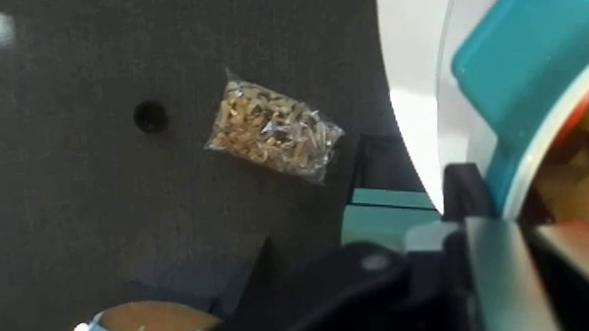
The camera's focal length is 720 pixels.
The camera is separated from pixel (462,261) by 0.1 m.
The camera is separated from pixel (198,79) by 1.6 m.
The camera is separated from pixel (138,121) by 1.6 m.
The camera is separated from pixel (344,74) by 1.5 m.
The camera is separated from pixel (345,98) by 1.5 m.
